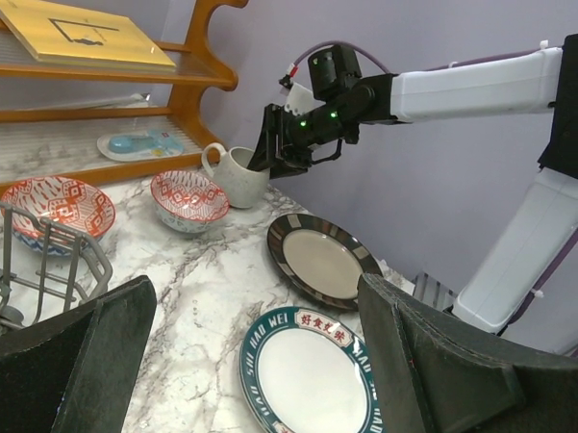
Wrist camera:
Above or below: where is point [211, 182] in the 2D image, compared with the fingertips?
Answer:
Above.
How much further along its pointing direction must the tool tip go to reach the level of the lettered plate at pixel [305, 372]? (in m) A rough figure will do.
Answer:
Around 0.09 meters.
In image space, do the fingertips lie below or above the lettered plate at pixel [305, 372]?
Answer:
Above.
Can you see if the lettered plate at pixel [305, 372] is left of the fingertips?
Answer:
No.
